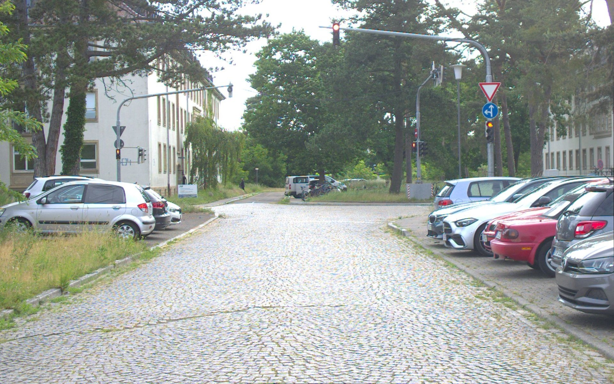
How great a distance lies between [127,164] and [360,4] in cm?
1956

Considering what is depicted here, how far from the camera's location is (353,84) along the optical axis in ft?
222

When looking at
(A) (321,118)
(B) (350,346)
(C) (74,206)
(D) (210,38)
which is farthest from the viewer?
(A) (321,118)

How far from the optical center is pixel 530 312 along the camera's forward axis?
13.0m

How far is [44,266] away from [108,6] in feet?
106

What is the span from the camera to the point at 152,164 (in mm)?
74518

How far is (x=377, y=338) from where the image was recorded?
10.4 meters

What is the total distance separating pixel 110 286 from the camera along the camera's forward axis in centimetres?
1665

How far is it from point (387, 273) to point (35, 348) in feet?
27.4

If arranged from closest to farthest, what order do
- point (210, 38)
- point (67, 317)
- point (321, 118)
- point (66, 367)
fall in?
point (66, 367), point (67, 317), point (210, 38), point (321, 118)

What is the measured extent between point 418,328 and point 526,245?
222 inches

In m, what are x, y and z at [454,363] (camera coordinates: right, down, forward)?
(1.23, 1.44, 9.03)

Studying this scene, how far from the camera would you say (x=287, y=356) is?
30.2 ft

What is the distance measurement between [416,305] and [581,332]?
274 centimetres

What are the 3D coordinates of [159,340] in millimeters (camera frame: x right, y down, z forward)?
(-1380, 1435, 10406)

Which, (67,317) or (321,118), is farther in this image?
(321,118)

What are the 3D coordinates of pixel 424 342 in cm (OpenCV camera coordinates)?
(110, 141, 1011)

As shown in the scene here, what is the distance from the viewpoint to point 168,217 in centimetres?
2830

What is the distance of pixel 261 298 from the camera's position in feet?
45.2

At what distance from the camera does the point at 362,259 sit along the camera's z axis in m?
20.3

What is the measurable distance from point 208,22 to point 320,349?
1305 inches

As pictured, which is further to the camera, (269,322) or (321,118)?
(321,118)

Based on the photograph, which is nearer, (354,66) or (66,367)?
(66,367)
